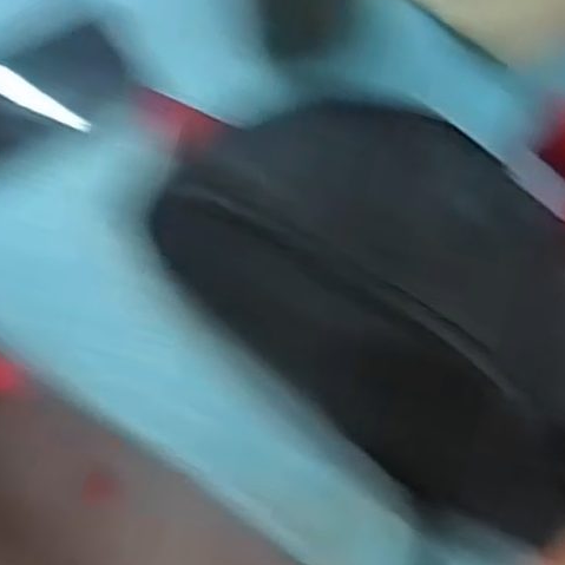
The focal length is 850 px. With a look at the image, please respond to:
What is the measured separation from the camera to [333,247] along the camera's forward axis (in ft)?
1.233

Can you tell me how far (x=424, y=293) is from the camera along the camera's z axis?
36.7cm

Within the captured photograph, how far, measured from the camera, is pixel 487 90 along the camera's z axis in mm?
457

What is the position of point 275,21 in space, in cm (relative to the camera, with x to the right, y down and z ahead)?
(-0.2, -14.5, 48.5)

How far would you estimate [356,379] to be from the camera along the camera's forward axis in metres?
0.384

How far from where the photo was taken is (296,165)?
1.382ft

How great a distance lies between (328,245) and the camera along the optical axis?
1.235 ft

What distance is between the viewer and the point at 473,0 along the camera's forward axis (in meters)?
0.454

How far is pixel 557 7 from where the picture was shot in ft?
1.472

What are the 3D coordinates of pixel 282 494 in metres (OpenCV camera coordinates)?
(0.001, 0.096, 0.382)

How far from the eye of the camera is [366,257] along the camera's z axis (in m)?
0.373

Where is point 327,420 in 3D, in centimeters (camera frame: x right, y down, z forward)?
(2.1, 6.3, 38.6)
